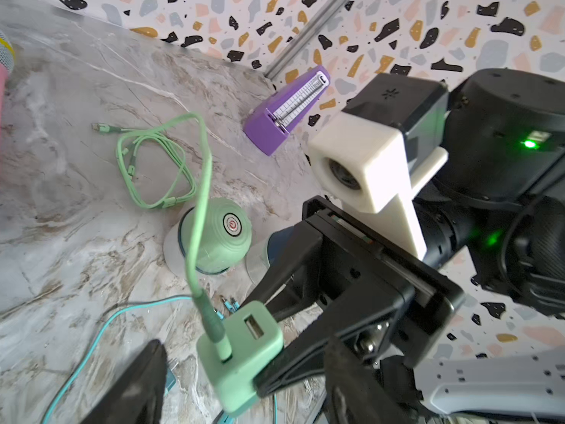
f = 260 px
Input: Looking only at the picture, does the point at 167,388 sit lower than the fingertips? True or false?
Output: True.
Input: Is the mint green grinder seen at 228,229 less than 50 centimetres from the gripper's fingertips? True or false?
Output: True.
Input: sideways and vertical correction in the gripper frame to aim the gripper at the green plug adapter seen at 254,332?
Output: 0.4 centimetres to the right, 2.0 centimetres down.
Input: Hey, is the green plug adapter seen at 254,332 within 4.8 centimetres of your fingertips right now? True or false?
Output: True.
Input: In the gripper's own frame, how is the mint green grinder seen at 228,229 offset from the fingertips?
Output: 2.0 centimetres to the left, 7.6 centimetres down, 19.8 centimetres forward.
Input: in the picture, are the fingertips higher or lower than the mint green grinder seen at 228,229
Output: Lower.
